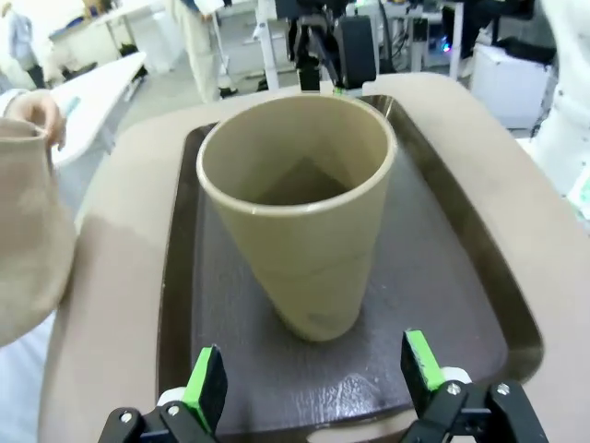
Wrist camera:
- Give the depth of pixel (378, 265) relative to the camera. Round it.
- That's 0.29m.
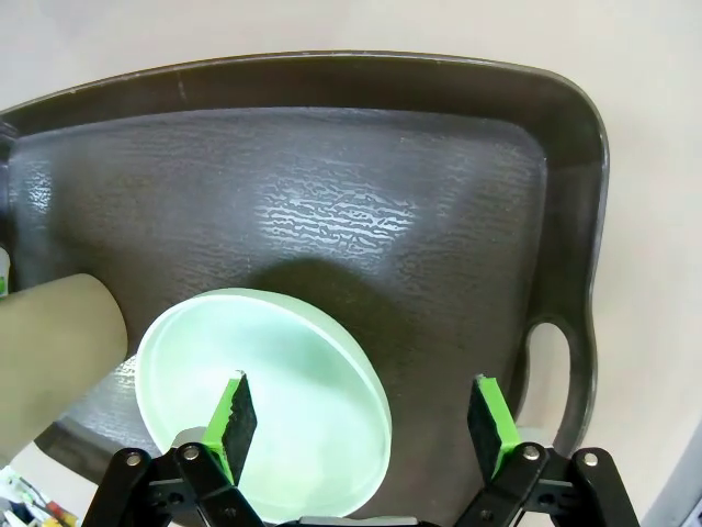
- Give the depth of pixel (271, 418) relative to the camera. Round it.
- That's 0.18m.
